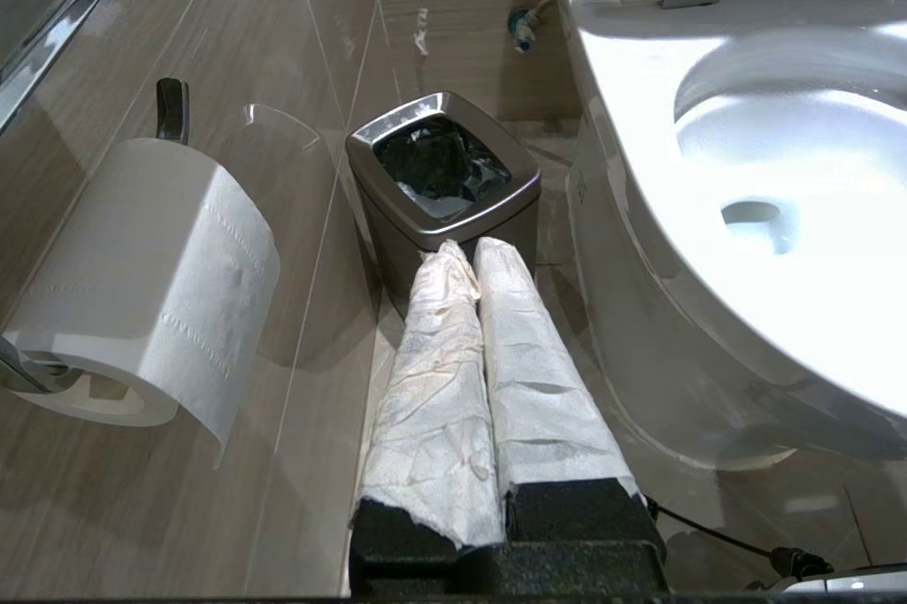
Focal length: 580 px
Hey, how wide's the toilet paper roll @ x=149, y=293?

9.9 cm

Ranking the bin @ x=444, y=172 and the toilet paper roll @ x=149, y=293 by distance from the camera, which comes out farther?

The bin

